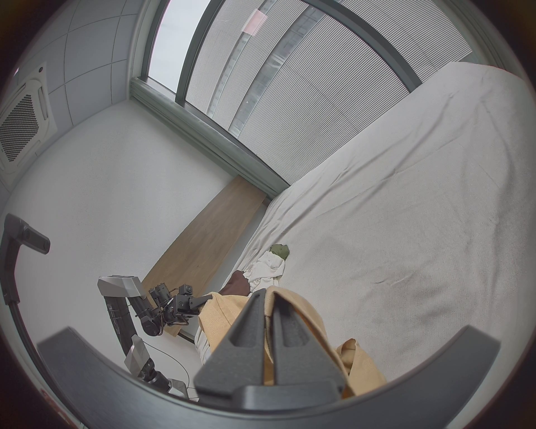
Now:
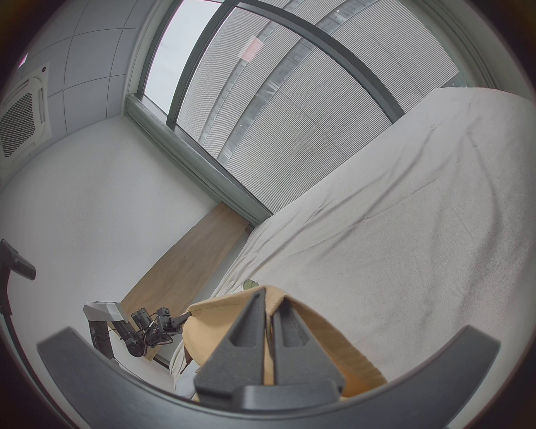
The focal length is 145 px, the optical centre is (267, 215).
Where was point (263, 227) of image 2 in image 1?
[282, 197]
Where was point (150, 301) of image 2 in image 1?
[174, 275]
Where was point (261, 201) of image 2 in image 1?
[278, 173]
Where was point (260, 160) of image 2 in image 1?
[276, 130]
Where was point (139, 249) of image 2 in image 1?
[159, 225]
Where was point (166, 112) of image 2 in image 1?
[173, 91]
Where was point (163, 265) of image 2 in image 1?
[184, 239]
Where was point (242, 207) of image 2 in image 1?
[259, 179]
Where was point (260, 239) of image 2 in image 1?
[281, 208]
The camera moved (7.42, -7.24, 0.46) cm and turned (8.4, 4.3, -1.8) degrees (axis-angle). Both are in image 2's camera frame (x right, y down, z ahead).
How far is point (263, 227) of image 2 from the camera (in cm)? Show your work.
In image 1: (282, 197)
Lens distortion: small
Corrected for the turn = (282, 197) rotated by (-8.4, -4.3, 1.8) degrees = (271, 219)
Parallax in x = 271 - 263 = 8 px, too small to triangulate
Estimated depth ≈ 131.1 cm
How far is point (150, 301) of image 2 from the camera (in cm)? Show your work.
In image 1: (174, 275)
Lens distortion: too large to triangulate
Estimated depth ≈ 73.1 cm
